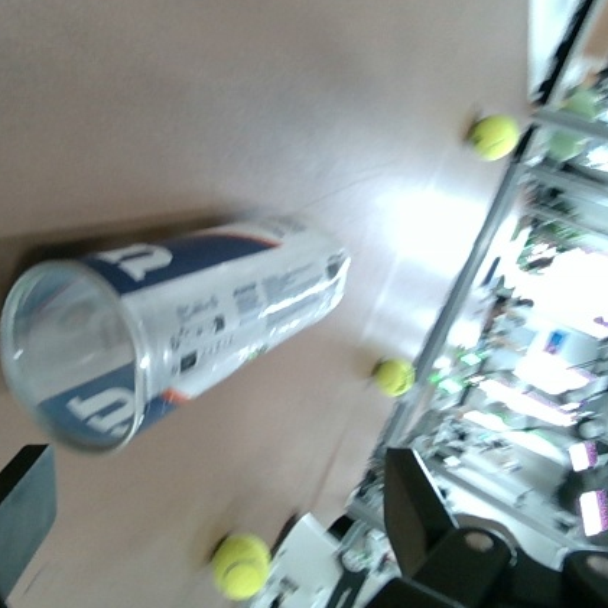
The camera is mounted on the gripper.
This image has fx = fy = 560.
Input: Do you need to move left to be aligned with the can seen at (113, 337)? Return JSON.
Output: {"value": true}
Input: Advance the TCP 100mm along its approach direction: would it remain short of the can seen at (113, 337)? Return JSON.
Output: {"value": false}
